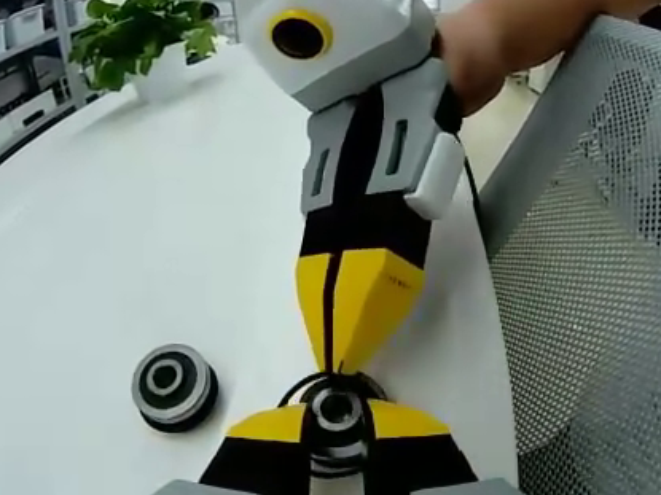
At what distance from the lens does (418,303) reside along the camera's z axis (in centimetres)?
18.4

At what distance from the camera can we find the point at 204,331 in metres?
0.178

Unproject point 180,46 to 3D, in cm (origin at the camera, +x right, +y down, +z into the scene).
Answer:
(-36.0, -47.1, 63.7)

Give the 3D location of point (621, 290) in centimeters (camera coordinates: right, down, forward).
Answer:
(14.9, 2.2, 12.4)

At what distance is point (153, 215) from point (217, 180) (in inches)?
2.81

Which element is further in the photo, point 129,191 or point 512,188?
point 129,191

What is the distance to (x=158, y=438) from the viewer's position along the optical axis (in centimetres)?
12.9

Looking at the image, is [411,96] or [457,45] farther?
[457,45]

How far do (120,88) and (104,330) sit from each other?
0.674 meters

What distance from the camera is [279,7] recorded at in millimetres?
111

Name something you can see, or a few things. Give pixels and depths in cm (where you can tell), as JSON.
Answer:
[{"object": "metal wheel", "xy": [338, 417], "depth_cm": 12.2}, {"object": "mesh chair", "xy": [645, 261]}]

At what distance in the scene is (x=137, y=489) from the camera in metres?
0.107

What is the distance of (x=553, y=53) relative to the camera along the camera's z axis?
6.84 inches

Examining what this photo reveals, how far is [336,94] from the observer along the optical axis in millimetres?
155

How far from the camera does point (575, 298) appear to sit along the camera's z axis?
0.508 feet

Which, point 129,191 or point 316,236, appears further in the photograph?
point 129,191

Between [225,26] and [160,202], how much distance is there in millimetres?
4535
